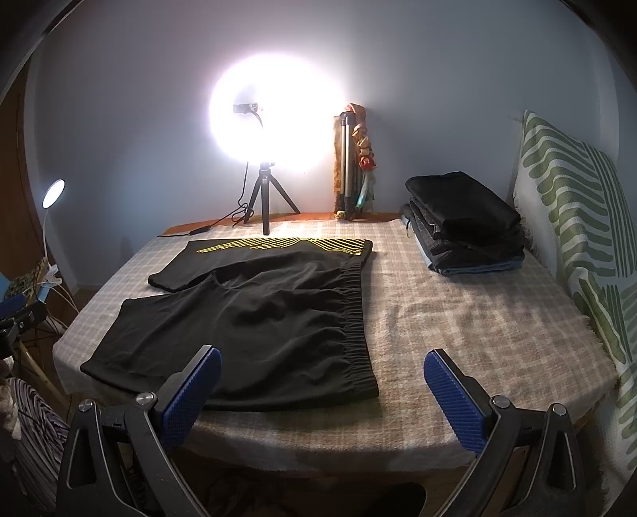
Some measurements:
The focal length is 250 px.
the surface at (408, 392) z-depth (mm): 249
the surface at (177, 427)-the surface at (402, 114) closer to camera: surface at (177, 427)
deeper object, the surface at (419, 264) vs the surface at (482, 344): surface at (419, 264)
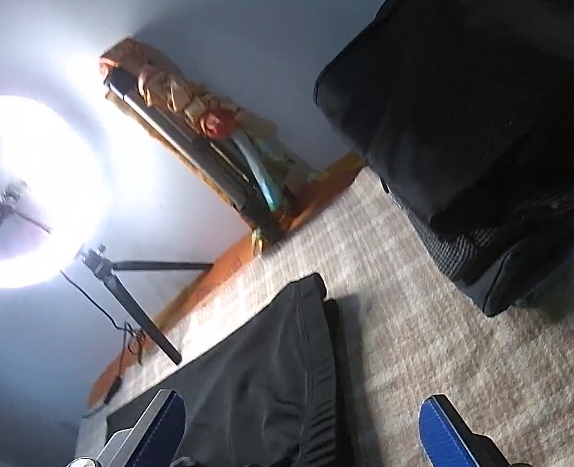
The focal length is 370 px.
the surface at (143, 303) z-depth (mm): 616
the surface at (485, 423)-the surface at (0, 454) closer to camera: surface at (485, 423)
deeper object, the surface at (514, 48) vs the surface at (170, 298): surface at (170, 298)
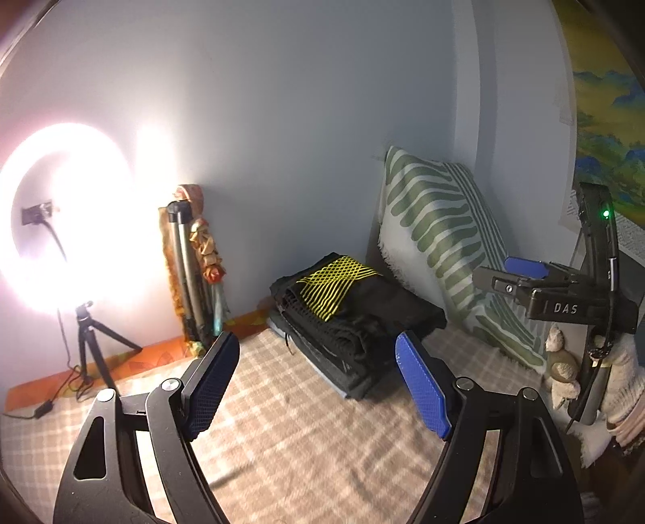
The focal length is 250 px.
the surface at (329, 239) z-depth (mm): 656
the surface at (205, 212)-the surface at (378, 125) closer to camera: surface at (205, 212)
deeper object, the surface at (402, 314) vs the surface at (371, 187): surface at (371, 187)
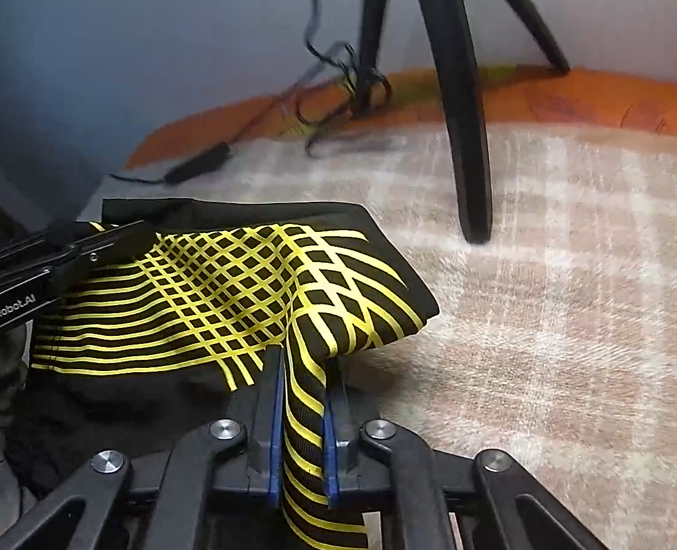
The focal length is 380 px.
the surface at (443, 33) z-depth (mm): 129
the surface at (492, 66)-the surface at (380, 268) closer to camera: surface at (380, 268)
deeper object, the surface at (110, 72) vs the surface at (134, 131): surface at (134, 131)
